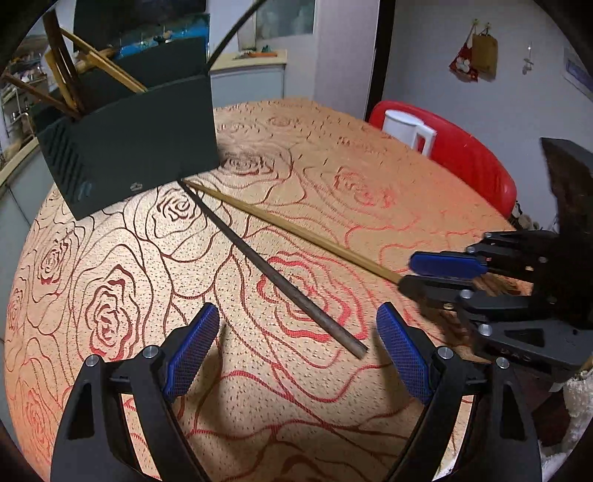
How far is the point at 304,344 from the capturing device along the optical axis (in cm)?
12.3

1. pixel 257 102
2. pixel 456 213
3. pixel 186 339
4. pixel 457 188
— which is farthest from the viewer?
pixel 257 102

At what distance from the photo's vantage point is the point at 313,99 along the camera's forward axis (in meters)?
0.812

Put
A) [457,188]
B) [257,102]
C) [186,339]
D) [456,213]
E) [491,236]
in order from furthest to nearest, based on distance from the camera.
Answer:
[257,102]
[457,188]
[456,213]
[491,236]
[186,339]

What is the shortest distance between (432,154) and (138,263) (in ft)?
2.644

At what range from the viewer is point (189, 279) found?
0.482 ft

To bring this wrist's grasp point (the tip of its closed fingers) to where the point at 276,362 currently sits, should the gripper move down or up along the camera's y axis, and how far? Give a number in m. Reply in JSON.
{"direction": "down", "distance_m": 0.030}

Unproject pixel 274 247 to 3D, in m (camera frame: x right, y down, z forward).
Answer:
(-0.016, 0.001, 0.171)

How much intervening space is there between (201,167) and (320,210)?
148 millimetres

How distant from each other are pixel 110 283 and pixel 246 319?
120mm

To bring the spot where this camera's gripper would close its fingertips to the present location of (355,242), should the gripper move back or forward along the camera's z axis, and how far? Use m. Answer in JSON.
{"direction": "forward", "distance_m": 0.049}

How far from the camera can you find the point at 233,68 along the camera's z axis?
0.774 metres

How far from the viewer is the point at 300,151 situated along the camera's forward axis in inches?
11.10

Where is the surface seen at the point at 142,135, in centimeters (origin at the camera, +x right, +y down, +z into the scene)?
(-15.5, -11.2, 17.2)

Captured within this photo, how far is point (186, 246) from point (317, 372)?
0.132m

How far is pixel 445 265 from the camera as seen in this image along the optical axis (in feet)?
0.450

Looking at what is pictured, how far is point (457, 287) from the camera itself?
113 mm

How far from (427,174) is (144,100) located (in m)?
0.355

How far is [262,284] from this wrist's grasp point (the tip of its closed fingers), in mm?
30

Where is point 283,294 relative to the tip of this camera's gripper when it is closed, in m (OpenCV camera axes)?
(-0.008, -0.004, 0.014)

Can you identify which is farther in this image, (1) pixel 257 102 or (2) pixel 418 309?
(1) pixel 257 102

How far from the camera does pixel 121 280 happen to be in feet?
0.459

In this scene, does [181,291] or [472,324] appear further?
[181,291]

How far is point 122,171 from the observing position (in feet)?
0.608

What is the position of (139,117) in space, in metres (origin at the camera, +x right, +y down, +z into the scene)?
(-0.152, -0.125, 0.157)

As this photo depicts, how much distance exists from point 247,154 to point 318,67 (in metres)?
0.750
